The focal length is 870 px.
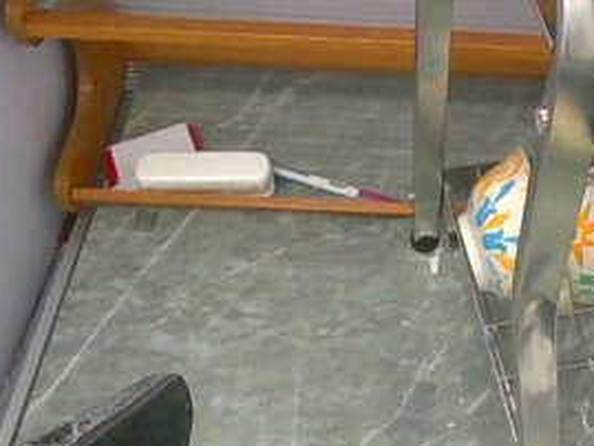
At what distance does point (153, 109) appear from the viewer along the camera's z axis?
800mm

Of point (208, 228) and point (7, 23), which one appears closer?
point (7, 23)

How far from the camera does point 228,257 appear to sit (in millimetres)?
698

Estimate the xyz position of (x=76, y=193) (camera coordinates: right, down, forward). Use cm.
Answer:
(-17.1, -2.2, 71.8)

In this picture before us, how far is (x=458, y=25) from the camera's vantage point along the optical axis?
28.43 inches

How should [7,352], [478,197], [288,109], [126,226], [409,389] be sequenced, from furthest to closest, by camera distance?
[288,109] > [126,226] > [7,352] > [409,389] > [478,197]

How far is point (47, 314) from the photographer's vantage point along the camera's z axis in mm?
686

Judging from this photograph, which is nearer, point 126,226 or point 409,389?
point 409,389

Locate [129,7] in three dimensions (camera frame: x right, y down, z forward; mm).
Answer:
(-140, -183, 784)

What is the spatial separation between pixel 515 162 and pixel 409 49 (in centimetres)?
12.1

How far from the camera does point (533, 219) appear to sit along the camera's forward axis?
0.326 meters

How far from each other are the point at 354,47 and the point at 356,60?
17.7 cm

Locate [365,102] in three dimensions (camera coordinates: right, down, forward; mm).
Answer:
(63, -107, 787)

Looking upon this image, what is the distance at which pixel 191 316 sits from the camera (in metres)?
0.669

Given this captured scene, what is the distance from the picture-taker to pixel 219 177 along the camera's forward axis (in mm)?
699

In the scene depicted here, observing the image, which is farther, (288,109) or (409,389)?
(288,109)

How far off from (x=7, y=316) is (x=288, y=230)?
0.219 metres

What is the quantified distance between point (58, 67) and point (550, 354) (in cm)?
49.9

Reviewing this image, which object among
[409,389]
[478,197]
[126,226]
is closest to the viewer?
[478,197]

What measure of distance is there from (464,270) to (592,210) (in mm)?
166

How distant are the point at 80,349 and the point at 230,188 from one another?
0.547 ft

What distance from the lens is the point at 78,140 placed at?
73.7 centimetres

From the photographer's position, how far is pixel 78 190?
28.29 inches
